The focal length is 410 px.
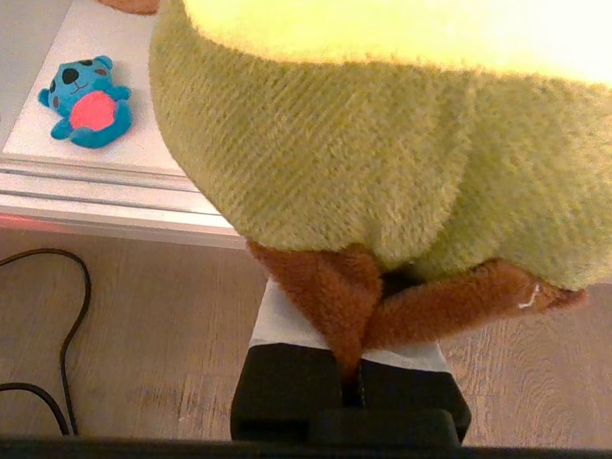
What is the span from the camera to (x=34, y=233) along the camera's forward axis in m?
0.716

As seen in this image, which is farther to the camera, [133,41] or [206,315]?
[133,41]

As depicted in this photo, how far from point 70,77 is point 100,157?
0.481 feet

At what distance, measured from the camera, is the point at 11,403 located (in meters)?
0.597

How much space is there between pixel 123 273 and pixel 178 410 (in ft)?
0.819

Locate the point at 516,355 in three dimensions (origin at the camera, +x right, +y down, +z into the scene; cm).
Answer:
(36.6, 22.0, 72.4)

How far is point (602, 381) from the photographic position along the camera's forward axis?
72.4 cm

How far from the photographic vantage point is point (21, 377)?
24.18 inches

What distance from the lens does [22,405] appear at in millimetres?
598

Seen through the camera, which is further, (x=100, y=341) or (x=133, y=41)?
(x=133, y=41)

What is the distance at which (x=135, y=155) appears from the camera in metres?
0.716

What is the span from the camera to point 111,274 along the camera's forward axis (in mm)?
701

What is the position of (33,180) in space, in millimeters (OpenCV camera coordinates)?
(-470, -85, 683)

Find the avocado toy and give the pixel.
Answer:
(422, 146)

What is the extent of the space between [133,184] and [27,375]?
0.346 m

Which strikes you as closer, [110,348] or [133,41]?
[110,348]

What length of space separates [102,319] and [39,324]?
0.100 meters

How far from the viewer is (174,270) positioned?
717mm
